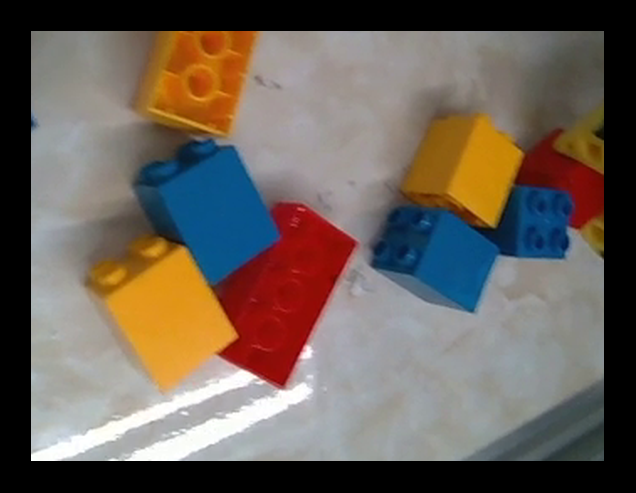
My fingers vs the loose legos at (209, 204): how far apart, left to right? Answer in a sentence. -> It's 31 mm left.
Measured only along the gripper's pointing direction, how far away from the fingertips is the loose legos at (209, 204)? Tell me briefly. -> The loose legos at (209, 204): 128 mm.
